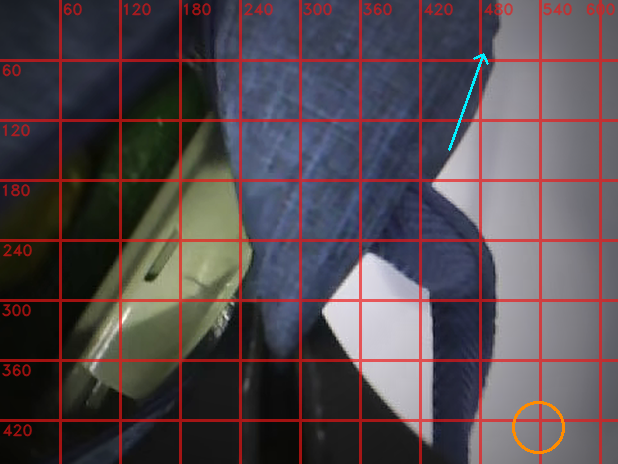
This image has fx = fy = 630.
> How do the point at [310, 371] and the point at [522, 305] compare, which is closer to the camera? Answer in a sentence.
Depth-wise, of the point at [310, 371] and the point at [522, 305], the nearer is the point at [310, 371].
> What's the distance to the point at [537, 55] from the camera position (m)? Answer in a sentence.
From the viewpoint of this photo, the point at [537, 55] is 0.347 meters away.
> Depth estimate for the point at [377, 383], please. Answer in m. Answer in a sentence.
The point at [377, 383] has a depth from the camera of 0.320 meters.
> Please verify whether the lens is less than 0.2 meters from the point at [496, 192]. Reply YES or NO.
NO
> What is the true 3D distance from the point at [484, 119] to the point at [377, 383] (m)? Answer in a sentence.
Taking depth into account, the point at [484, 119] and the point at [377, 383] are 0.151 meters apart.
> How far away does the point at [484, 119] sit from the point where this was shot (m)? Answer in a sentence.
Along the camera's viewing axis, the point at [484, 119] is 0.343 meters out.
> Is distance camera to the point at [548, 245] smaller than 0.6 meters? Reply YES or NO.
YES
